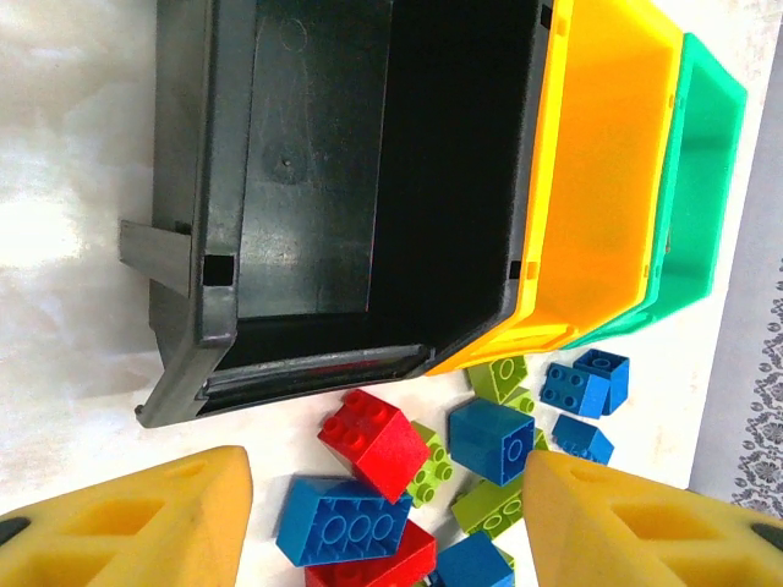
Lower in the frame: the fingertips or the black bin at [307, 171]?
the fingertips

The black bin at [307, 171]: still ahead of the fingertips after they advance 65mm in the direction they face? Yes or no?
yes

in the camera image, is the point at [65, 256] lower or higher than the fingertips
higher

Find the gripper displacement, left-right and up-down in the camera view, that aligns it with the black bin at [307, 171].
left 34mm, up 31mm

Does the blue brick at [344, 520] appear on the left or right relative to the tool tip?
left

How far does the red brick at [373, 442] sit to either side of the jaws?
left 6mm

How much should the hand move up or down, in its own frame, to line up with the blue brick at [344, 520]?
down 117mm

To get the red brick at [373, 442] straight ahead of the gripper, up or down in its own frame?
down

